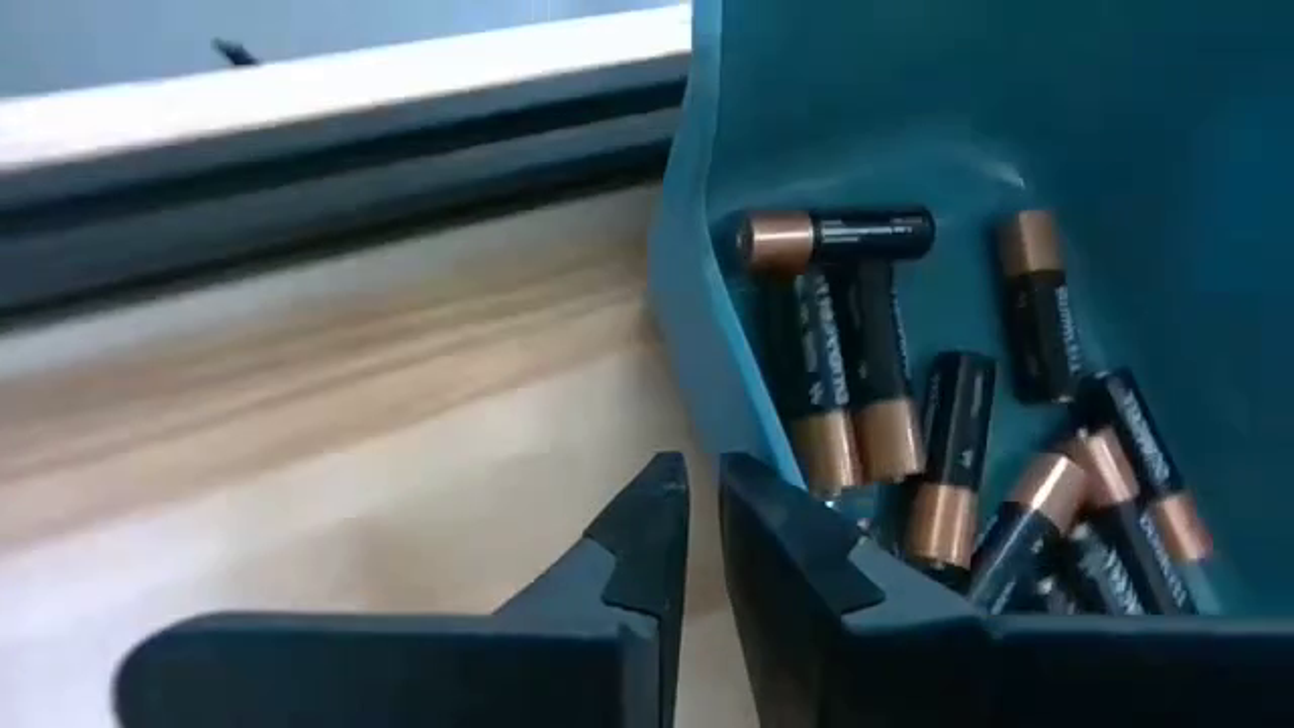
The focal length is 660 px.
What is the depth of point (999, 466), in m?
0.155
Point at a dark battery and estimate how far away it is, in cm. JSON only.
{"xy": [1036, 292], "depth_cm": 15.7}
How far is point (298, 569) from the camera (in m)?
0.120
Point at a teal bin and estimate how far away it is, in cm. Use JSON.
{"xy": [1098, 112], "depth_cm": 15.0}
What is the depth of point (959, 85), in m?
0.149
